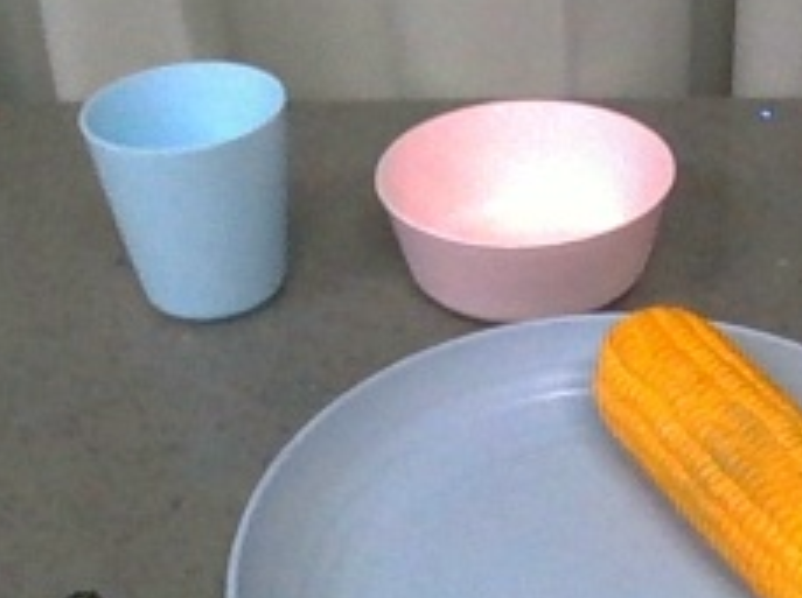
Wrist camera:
Question: Should a rope on the pink bowl at x=523, y=201 be pulled leftwards to centre it in the frame?
Answer: Yes

Question: Suppose a sheet of paper hides the photo's left half. Would most of the corn be hidden?
Answer: No

Question: In standard image coordinates, where y grows downward, which of the corn or the light blue cup has the larger y value?
Answer: The corn

Question: If a pointer landed on the corn when it was meant for the light blue cup, which direction would correct it, right or left?
Answer: Left

Question: If you push the pink bowl at x=523, y=201 toward the centre of the photo, on which side of it are you, left or right?
Answer: Right

Question: Suppose you trimmed away the right half of the picture. Would most of the light blue cup remain?
Answer: Yes

